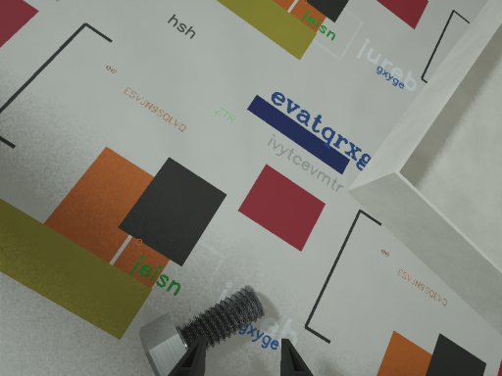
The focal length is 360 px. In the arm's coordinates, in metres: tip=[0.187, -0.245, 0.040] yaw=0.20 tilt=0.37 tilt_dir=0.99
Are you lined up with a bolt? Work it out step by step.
Bolt: at (210, 324)
Spot straight below the gripper: (222, 336)
Error right in the image: about -0.008 m
Error up in the image: about 0.007 m
Image right, in the arm's axes = (cos(yaw), sin(yaw)) = (cos(0.20), sin(0.20)) = (0.980, 0.199)
Image up, in the arm's axes = (-sin(yaw), cos(yaw)) = (-0.199, 0.980)
Move = error right * image right + error up * image up = -0.008 * (0.980, 0.199) + 0.007 * (-0.199, 0.980) = (-0.009, 0.005) m
Goal = tip + move = (0.187, -0.245) + (-0.009, 0.005) = (0.178, -0.240) m
Distance to move = sqrt((-0.009)^2 + 0.005^2) = 0.010 m
Lined up (within 0.02 m)? 0.010 < 0.02, so yes
